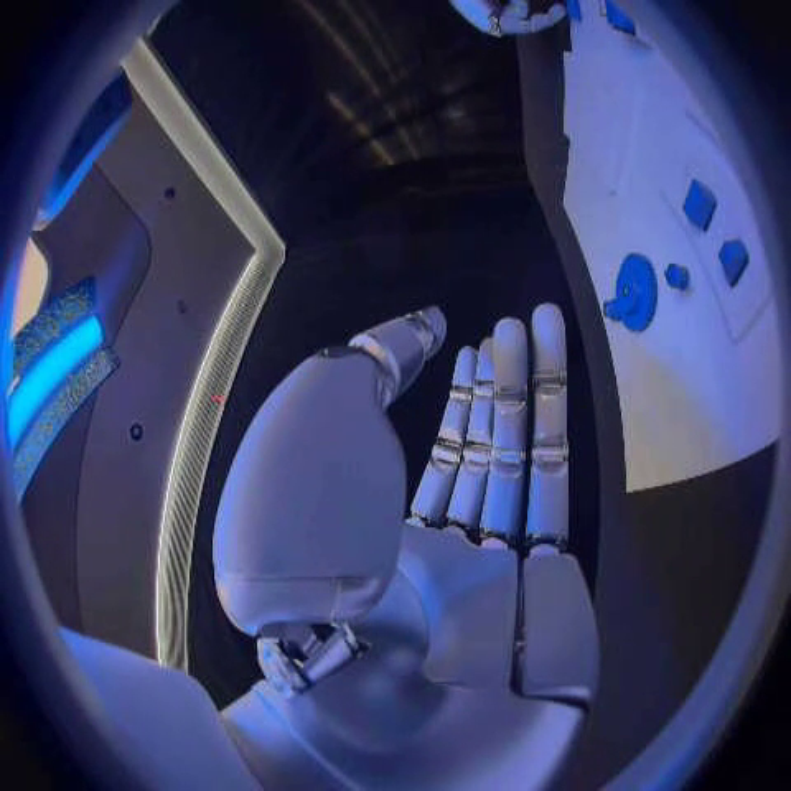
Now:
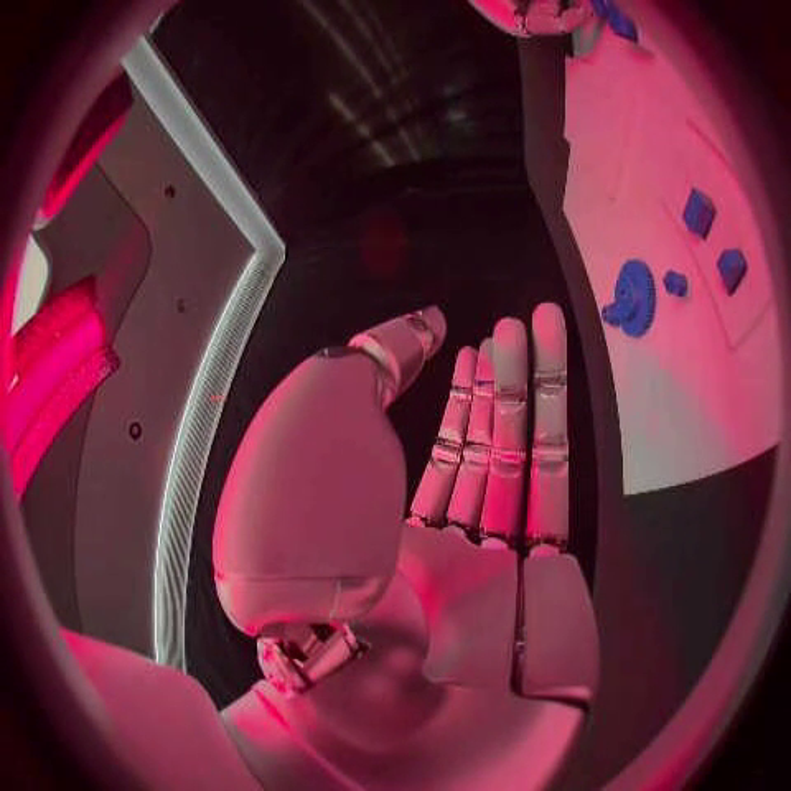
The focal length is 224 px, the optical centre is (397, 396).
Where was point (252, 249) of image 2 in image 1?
[253, 249]
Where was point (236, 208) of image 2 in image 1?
[236, 209]
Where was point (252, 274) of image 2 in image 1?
[252, 274]
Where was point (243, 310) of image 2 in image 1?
[243, 311]
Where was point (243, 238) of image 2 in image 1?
[243, 238]
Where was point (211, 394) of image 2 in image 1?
[212, 395]
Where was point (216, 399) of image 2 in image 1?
[218, 400]
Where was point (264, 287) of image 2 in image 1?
[264, 288]
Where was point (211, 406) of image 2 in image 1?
[213, 406]
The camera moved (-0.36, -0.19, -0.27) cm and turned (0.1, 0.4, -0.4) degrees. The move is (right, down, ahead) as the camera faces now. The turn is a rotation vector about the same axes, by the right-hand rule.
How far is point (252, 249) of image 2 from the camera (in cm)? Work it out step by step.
Match in image 1: (253, 249)
Lens distortion: too large to triangulate
Depth: about 136.8 cm
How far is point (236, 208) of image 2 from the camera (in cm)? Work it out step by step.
Match in image 1: (236, 209)
Lens distortion: too large to triangulate
Depth: about 118.5 cm
